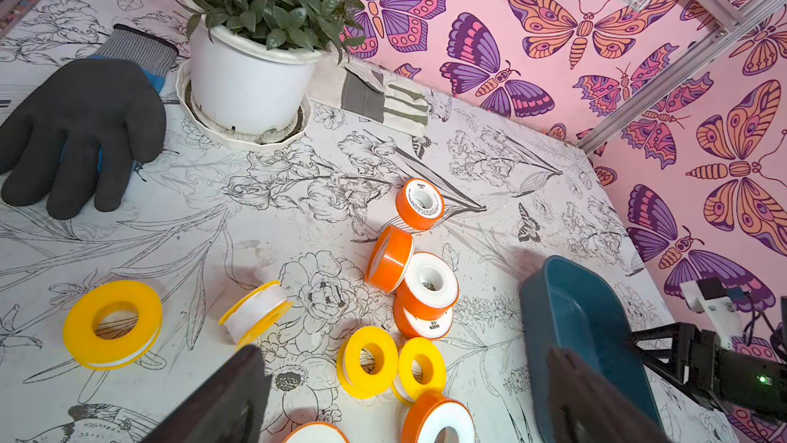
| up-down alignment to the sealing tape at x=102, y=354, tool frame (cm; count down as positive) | 13 |
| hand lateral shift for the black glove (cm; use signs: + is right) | -31 |
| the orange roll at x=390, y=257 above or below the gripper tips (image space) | above |
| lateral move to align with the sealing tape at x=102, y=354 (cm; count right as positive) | -22 |
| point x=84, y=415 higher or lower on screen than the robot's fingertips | lower |
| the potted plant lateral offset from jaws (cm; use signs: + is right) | -13 |
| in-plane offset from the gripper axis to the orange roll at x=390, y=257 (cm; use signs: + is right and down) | [-2, 15] |
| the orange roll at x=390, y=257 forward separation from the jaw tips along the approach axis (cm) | 23 |
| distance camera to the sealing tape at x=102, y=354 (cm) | 24 |
